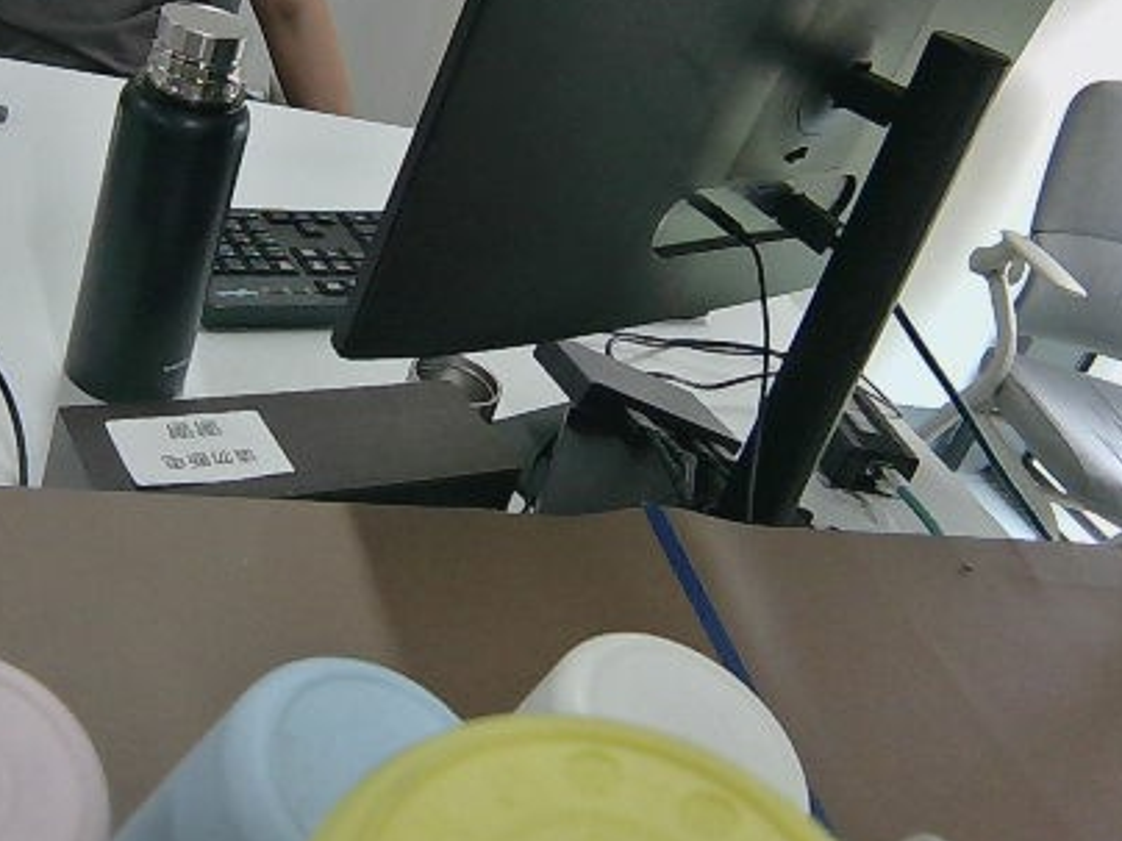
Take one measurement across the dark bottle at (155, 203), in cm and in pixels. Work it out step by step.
Real size ≈ 6.6 cm
Edge pixels: (100, 189), (222, 220)
Size in the image = sqrt((222 - 100)^2 + (220 - 189)^2) = 126 px
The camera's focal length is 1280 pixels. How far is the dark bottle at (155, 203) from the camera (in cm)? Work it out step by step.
Depth = focal length * real size / size in the image = 1280 * 6.6 / 126 = 67.0 cm
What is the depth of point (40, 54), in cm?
138.9
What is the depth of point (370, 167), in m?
1.137
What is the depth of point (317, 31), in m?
1.490
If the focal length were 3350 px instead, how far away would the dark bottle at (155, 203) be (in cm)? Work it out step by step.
Depth = focal length * real size / size in the image = 3350 * 6.6 / 126 = 175.5 cm
